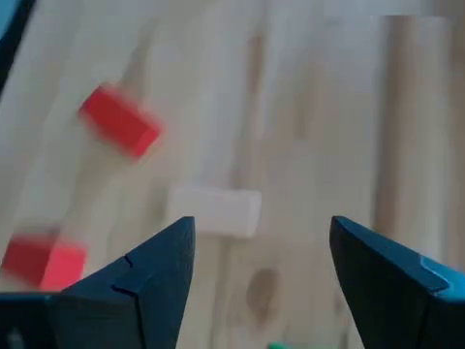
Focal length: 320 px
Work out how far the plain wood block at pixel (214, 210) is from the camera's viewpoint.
210 mm.
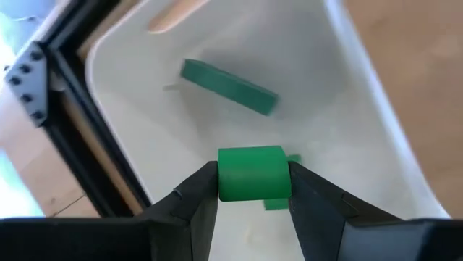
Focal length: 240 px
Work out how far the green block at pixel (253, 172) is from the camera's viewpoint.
96 mm.
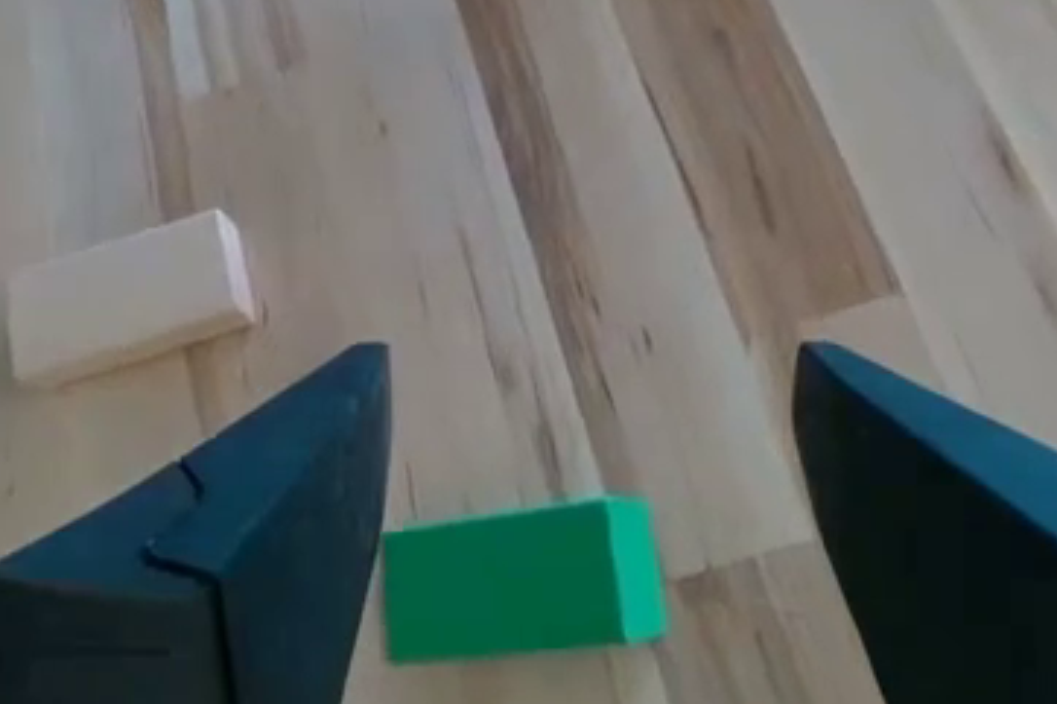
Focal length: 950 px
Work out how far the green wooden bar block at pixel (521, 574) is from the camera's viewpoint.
211 mm.
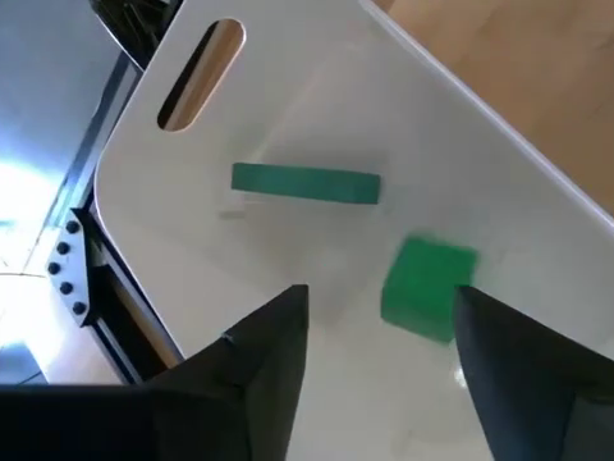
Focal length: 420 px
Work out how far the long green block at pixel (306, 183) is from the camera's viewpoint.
198 mm.
